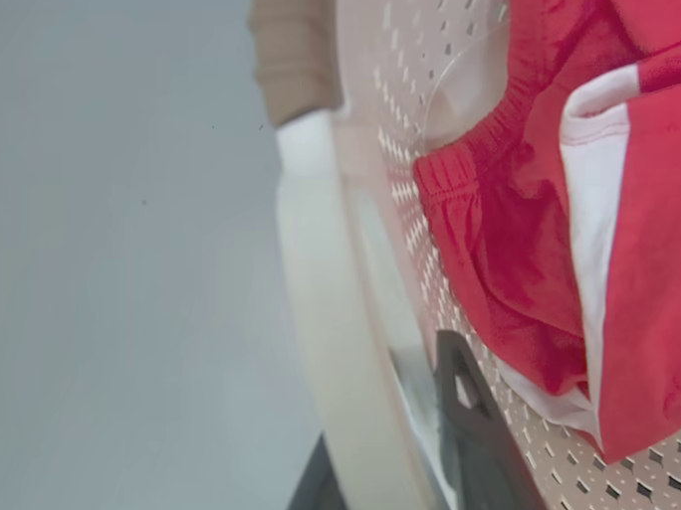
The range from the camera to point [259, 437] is 348 mm.
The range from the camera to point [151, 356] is 423 mm.
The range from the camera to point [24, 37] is 423 mm.
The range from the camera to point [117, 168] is 419 mm.
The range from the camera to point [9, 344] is 452 mm.
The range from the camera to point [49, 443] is 424 mm.
